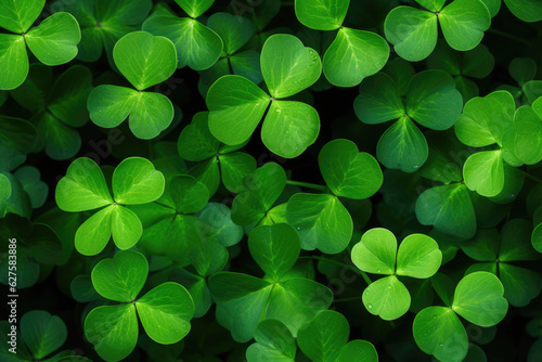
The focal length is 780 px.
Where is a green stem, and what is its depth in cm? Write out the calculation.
Location: (343, 266)
Edge pixels: (299, 257), (372, 282)
Span in the image = sqrt((372 - 299)**2 + (282 - 257)**2) = 77 px
Real span ~ 2.1 cm
Depth = focal length * real span / span in the image = 780 * 2.1 / 77 = 21.3 cm
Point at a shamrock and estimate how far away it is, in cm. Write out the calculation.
Location: (112, 208)
Edge pixels: (75, 235), (158, 171)
Span in the image = sqrt((158 - 75)**2 + (235 - 171)**2) = 105 px
Real span ~ 2.8 cm
Depth = focal length * real span / span in the image = 780 * 2.8 / 105 = 20.8 cm
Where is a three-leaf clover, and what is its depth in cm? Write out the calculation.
Location: (257, 103)
Edge pixels: (227, 143), (315, 52)
Span in the image = sqrt((315 - 227)**2 + (143 - 52)**2) = 127 px
Real span ~ 3.3 cm
Depth = focal length * real span / span in the image = 780 * 3.3 / 127 = 20.3 cm
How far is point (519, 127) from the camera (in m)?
0.203
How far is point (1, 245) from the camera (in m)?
0.219
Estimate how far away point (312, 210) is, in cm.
21.2
